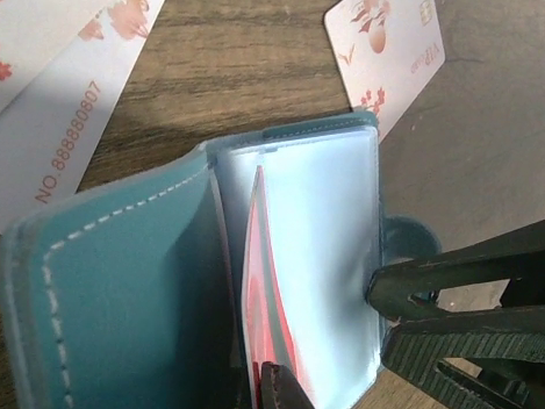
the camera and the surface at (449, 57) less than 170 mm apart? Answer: No
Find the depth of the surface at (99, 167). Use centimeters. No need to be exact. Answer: 10 cm
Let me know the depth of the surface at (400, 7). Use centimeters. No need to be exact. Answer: 19 cm
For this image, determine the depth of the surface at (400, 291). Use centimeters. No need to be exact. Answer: 16 cm
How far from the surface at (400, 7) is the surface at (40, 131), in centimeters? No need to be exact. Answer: 16 cm
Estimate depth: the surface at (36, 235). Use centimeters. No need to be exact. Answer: 7 cm
